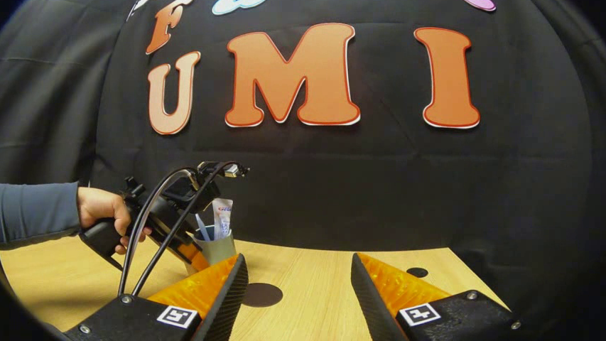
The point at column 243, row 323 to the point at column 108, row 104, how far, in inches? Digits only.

40.5

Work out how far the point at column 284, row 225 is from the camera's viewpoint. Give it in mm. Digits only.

594

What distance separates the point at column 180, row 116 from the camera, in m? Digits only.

0.636

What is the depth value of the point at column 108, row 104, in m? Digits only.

0.672

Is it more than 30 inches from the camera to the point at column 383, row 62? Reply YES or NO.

NO

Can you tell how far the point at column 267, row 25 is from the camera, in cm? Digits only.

51.3

